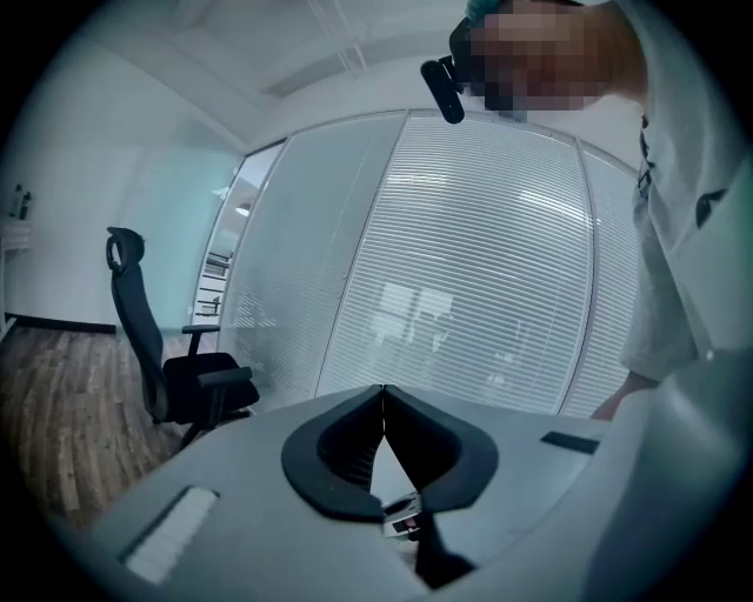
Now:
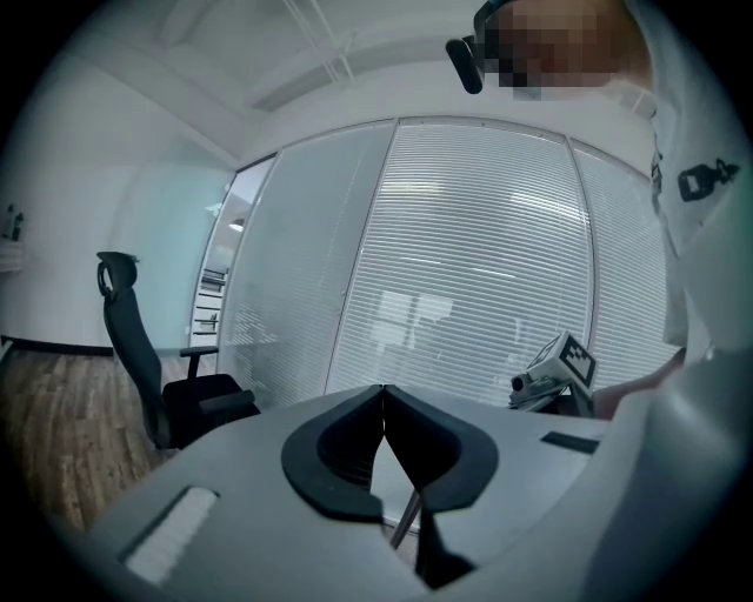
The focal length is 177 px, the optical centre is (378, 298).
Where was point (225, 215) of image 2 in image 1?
[232, 199]
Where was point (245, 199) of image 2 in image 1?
[252, 183]
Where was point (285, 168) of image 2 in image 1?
[293, 155]
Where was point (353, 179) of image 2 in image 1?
[361, 169]
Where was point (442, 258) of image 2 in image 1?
[445, 253]
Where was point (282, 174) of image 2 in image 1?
[291, 162]
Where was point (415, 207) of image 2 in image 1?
[420, 200]
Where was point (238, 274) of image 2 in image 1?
[242, 258]
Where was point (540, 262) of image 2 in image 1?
[541, 263]
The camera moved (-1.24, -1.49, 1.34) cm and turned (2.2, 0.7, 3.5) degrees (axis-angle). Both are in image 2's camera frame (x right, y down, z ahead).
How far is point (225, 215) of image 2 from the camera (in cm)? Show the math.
Match in image 1: (232, 199)
Lens distortion: too large to triangulate
Depth by eye ≈ 176.7 cm
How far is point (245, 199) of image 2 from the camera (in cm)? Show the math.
Match in image 1: (252, 183)
Lens distortion: too large to triangulate
Depth by eye ≈ 187.5 cm
